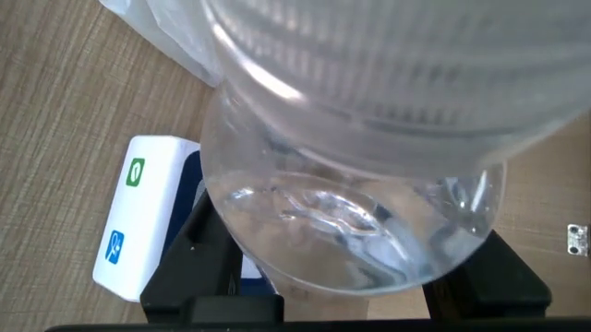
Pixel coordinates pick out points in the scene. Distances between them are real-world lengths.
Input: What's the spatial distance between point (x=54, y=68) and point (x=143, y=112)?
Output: 55 millimetres
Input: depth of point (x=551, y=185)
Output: 339 millimetres
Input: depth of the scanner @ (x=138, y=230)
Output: 173 millimetres
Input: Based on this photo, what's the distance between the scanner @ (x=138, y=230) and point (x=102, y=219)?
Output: 43 millimetres
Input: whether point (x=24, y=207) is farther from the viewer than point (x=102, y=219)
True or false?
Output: False
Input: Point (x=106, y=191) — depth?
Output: 199 millimetres
